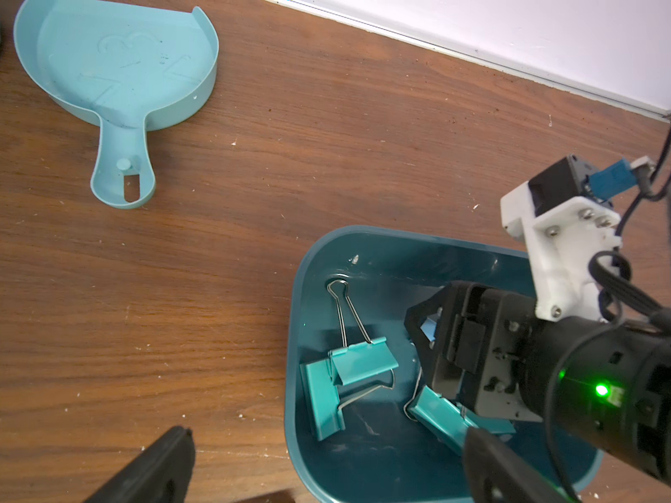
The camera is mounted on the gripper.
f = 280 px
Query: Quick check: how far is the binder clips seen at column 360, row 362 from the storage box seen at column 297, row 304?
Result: 8.3 centimetres
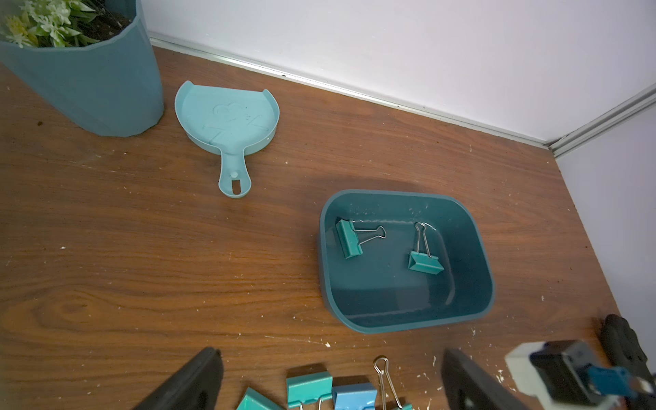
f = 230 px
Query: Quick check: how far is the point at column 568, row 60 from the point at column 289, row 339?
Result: 67.8 centimetres
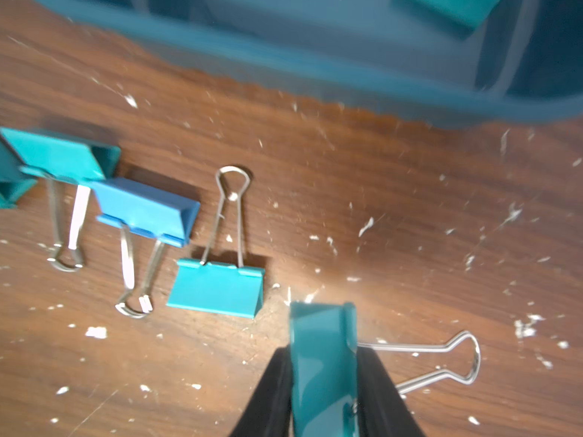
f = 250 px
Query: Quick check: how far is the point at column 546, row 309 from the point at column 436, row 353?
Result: 7.5 centimetres
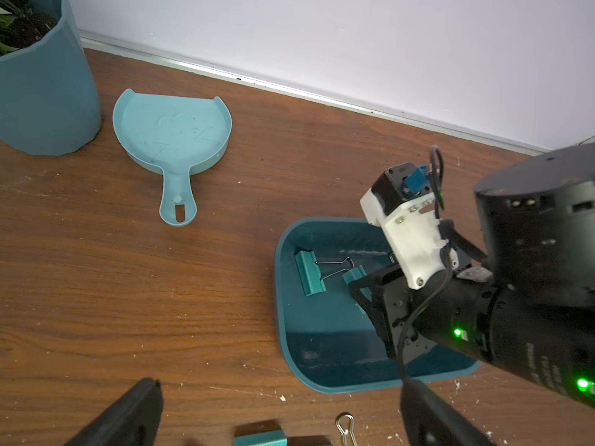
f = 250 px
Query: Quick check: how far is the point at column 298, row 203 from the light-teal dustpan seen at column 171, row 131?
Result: 19.7 centimetres
